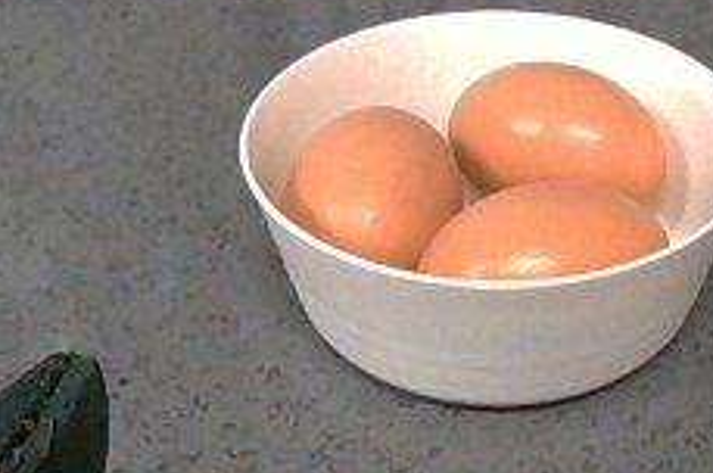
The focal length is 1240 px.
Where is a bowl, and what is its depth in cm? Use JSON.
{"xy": [509, 343], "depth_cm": 24.8}
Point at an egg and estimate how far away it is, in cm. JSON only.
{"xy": [543, 228], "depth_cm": 25.6}
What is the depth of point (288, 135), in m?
0.295
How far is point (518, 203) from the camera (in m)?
0.264
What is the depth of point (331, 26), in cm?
43.4
